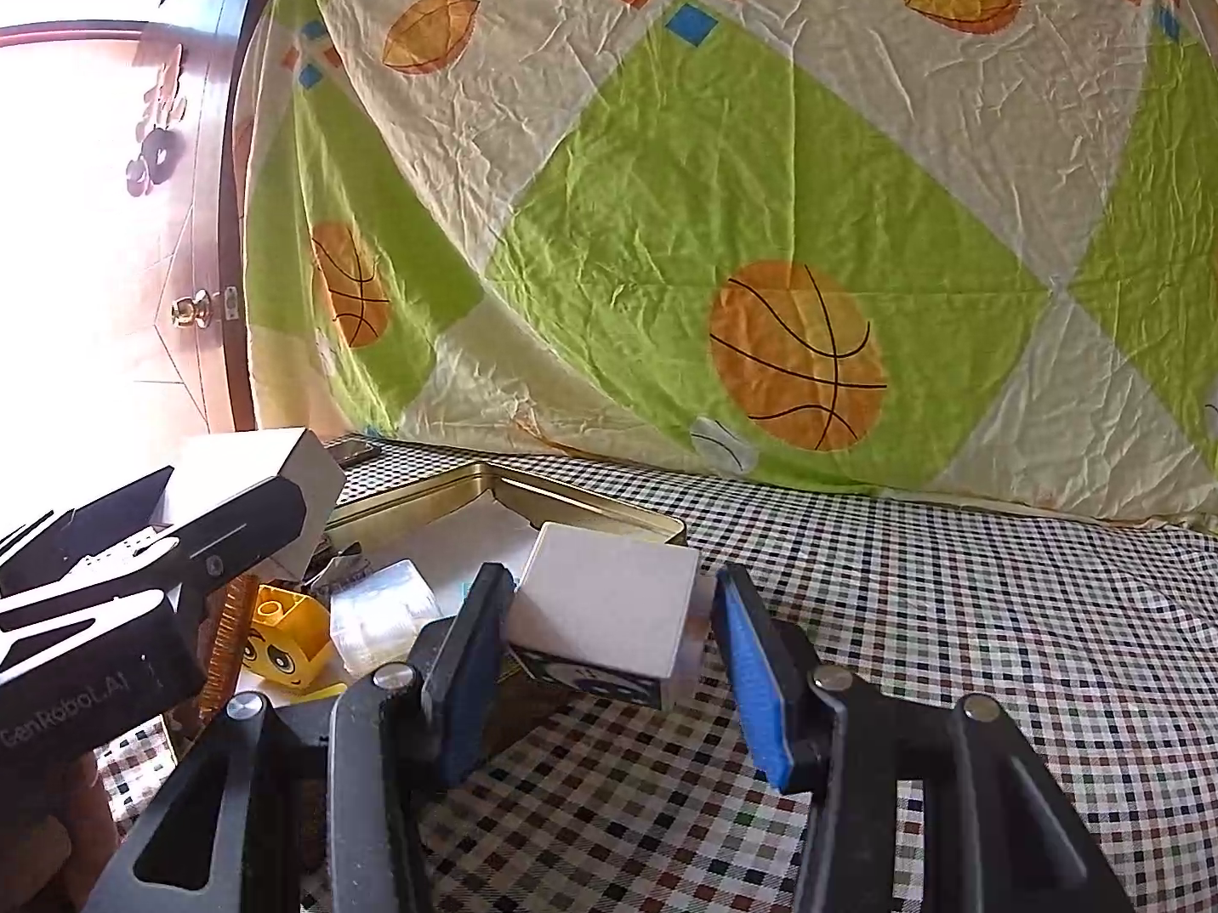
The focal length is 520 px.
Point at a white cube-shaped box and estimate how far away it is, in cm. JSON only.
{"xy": [610, 617], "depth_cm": 10.3}
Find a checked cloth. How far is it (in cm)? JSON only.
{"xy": [628, 831], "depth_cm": 15.3}
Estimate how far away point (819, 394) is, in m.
0.41
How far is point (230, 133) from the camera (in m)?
0.55
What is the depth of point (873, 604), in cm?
28.7
